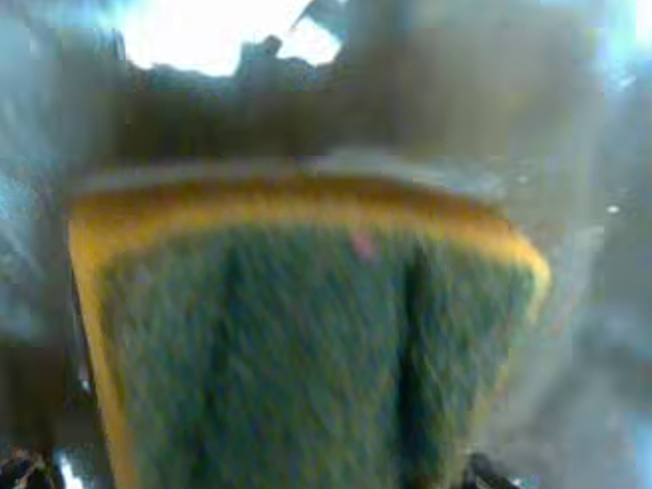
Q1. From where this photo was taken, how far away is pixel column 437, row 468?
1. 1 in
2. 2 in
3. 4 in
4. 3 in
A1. 4

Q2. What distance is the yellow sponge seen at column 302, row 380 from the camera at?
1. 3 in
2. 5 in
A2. 1

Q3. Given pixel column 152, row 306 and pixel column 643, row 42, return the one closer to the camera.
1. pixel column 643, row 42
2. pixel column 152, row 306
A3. 2

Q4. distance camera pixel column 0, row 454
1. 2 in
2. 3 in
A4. 2

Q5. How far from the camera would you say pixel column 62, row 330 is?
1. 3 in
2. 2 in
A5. 1

